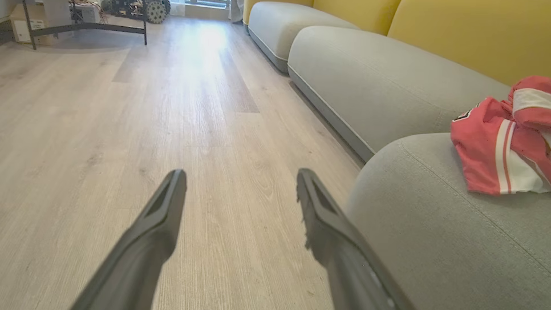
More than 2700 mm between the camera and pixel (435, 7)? No
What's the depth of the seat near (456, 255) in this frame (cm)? 42.5 cm
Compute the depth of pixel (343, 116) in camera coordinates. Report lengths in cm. 115.3 cm
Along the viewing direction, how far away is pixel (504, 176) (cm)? 42.6 cm
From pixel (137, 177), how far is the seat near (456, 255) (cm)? 80.2 cm
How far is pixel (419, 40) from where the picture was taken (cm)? 155.5 cm
